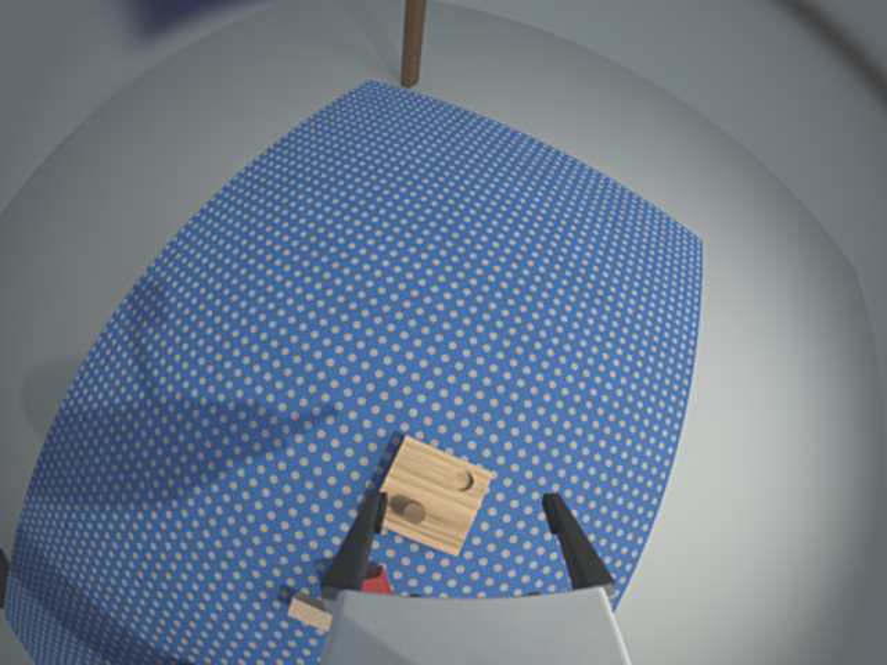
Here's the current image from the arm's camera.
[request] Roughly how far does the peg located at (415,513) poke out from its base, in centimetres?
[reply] 1.7 cm
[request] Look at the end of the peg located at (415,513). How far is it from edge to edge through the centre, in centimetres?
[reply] 1.8 cm
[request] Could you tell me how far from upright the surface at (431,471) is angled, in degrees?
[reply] 90°
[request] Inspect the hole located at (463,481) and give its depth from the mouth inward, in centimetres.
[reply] 0.5 cm
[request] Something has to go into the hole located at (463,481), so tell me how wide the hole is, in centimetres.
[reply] 1.8 cm
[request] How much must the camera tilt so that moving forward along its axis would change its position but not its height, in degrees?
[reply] 66°
